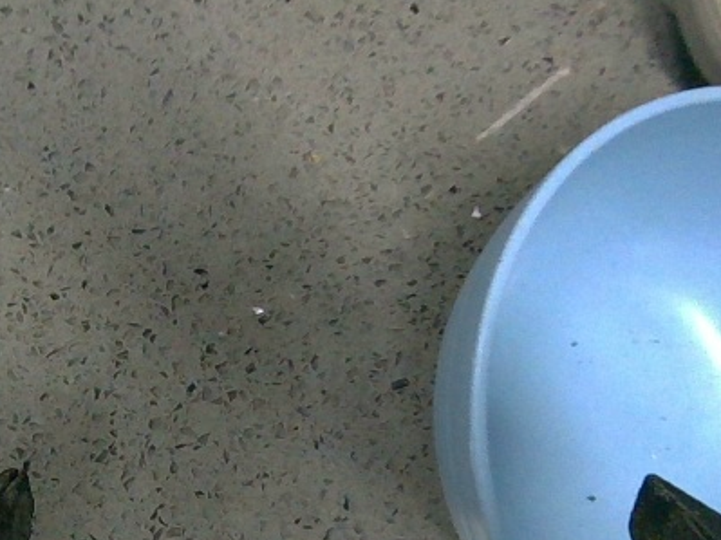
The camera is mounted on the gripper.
**How should I move, left or right, to get my gripper in line with the blue bowl at x=642, y=329?**
For the blue bowl at x=642, y=329, it's right.

**Project the fingertip-to-blue bowl at x=642, y=329 vector onto the approach axis: how long is it? Roughly is fine.**
Approx. 4 in.

